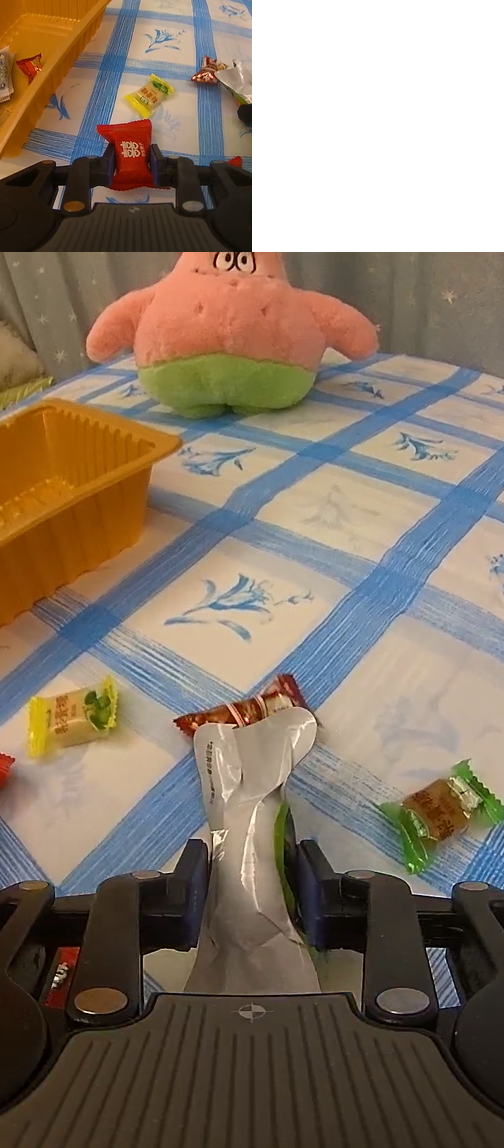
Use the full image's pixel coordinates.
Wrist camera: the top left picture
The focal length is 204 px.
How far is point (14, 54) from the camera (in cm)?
23.8
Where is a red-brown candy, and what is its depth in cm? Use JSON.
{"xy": [207, 70], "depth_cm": 21.7}
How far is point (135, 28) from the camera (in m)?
0.276
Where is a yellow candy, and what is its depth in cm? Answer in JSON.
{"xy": [150, 94], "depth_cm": 20.1}
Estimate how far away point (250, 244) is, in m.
0.038
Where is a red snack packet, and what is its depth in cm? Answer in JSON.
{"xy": [126, 135], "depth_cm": 15.1}
